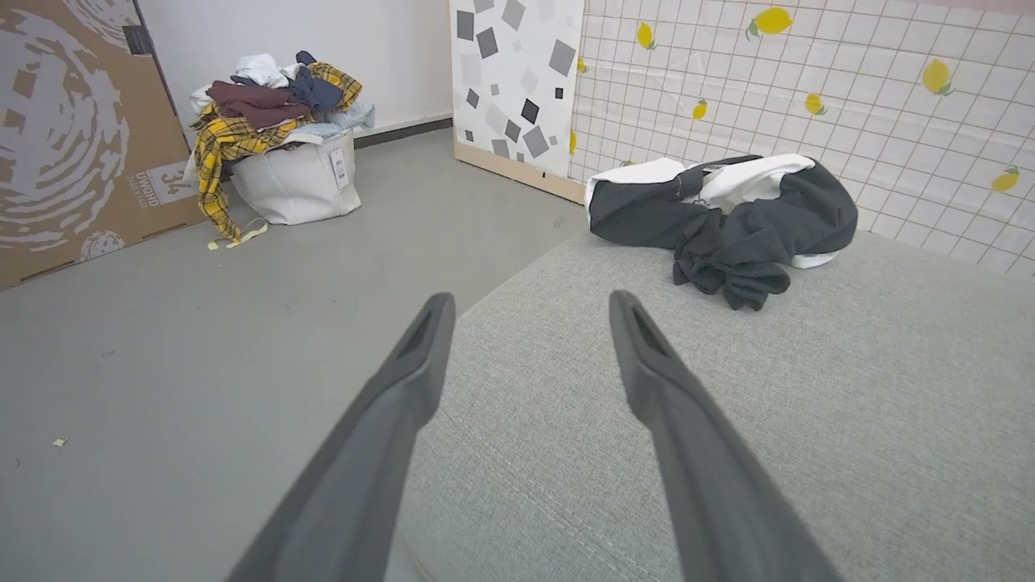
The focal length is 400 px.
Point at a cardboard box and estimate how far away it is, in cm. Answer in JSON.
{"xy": [95, 192], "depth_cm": 92.9}
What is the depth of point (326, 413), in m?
0.654
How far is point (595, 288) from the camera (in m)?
0.357
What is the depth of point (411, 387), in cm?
8.1
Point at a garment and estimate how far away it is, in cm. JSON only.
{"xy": [260, 103], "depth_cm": 93.0}
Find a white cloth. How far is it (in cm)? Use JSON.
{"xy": [256, 65], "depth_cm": 96.8}
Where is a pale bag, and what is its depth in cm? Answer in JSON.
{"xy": [293, 183], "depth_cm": 107.2}
